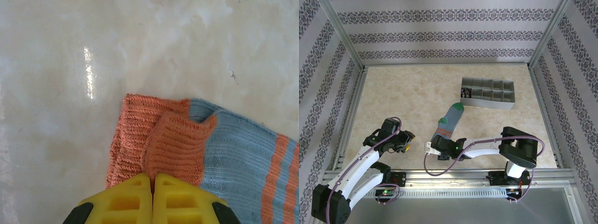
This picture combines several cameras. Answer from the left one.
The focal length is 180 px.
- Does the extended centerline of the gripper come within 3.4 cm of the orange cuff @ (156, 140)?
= Yes
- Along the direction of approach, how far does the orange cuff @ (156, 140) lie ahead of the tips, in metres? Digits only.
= 0.009
